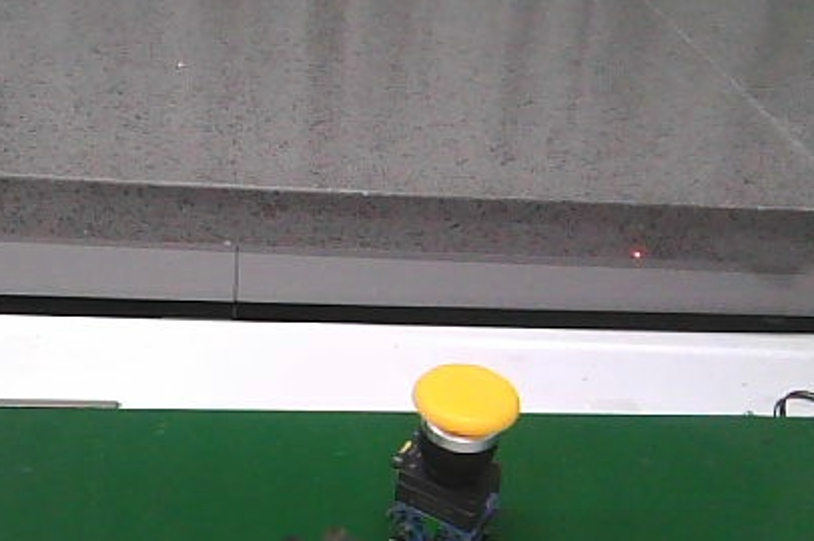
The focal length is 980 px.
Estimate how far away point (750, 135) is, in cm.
68.5
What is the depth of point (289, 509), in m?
0.403
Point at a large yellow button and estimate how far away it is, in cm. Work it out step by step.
Position in the image: (466, 399)
Endpoints: (416, 401), (520, 401)
Size in the image = 520 - 416 = 104 px
Physical size ≈ 3.7 cm
Depth = focal length × physical size / size in the image = 980 × 3.7 / 104 = 34.9 cm
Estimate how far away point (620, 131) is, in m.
0.675
